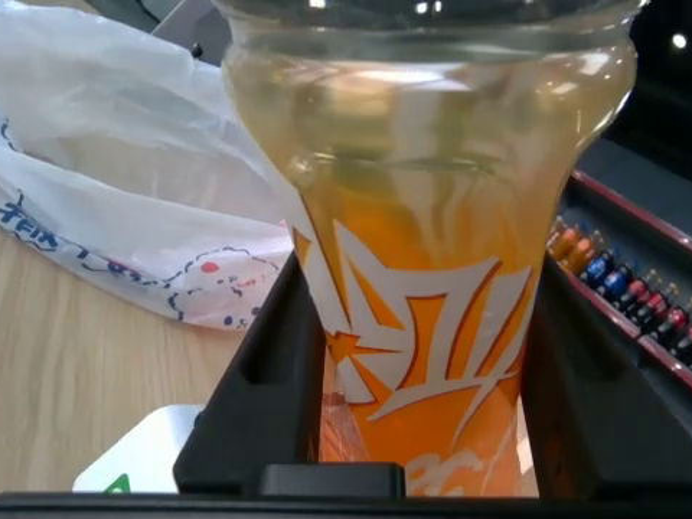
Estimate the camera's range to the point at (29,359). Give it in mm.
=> ~263 mm
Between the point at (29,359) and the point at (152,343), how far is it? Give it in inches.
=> ~3.3 in
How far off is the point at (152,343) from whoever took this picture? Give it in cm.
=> ~33.9 cm
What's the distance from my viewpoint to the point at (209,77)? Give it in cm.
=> ~43.0 cm
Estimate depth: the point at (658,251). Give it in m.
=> ~2.244 m
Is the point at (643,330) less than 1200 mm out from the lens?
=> No
